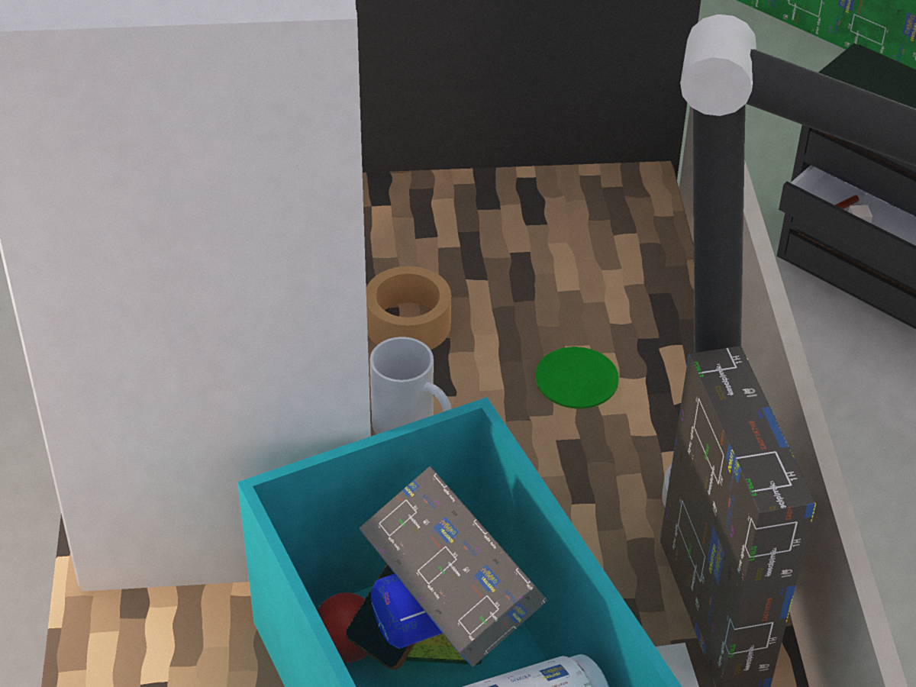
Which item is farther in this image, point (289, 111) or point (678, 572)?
point (678, 572)

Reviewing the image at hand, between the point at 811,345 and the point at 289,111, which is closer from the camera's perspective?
the point at 289,111

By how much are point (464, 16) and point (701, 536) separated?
77.0cm

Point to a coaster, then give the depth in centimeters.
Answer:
(576,377), 200.8 centimeters

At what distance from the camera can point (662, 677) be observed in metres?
1.456

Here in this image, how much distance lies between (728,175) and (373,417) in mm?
568

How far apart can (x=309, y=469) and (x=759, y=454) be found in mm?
418

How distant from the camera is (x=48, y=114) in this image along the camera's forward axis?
1.357m

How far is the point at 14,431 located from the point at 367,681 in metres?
1.601

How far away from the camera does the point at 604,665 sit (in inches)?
62.09

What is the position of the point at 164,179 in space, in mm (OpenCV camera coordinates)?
(-241, -135, 1413)

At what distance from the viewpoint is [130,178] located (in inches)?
55.46

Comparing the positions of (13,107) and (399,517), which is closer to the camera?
(13,107)

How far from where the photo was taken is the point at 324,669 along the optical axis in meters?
1.489

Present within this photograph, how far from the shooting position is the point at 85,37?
4.298 ft

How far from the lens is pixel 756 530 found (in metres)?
1.520

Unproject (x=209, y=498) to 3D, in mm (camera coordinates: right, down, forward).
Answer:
(-246, 154, 1698)

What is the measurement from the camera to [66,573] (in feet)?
5.905
